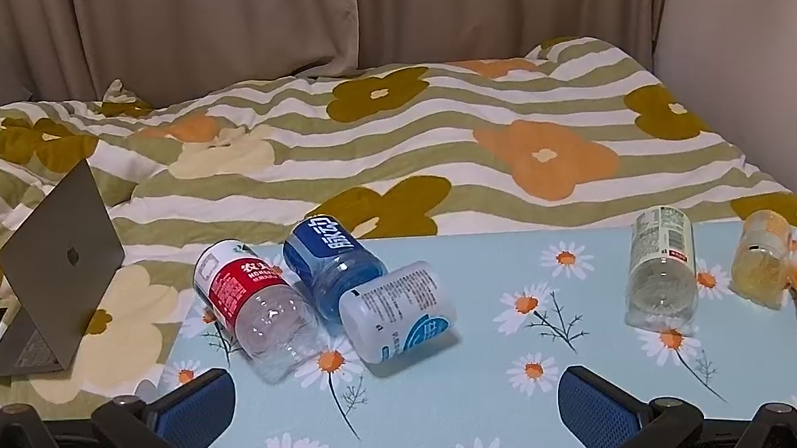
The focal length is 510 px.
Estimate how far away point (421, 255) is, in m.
0.478
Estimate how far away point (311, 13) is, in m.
1.255
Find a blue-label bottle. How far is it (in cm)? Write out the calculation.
Pixel: (335, 263)
Opposite edges: (305, 288), (353, 236)
Size in the image = √((353 − 305)² + (288 − 236)²) = 71 px
Actual size ≈ 5.8 cm
Distance from the camera = focal length × actual size ÷ size in the image = 510 × 5.8 ÷ 71 = 41.7 cm
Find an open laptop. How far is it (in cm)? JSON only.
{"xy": [60, 269], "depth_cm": 62.0}
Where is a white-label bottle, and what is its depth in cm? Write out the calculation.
Pixel: (400, 320)
Opposite edges: (347, 337), (447, 294)
Size in the image = √((447 − 347)² + (337 − 294)²) = 109 px
Actual size ≈ 7.9 cm
Distance from the camera = focal length × actual size ÷ size in the image = 510 × 7.9 ÷ 109 = 37.0 cm
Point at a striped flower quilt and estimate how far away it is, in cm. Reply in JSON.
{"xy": [406, 140], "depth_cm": 96.9}
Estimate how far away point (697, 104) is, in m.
1.164
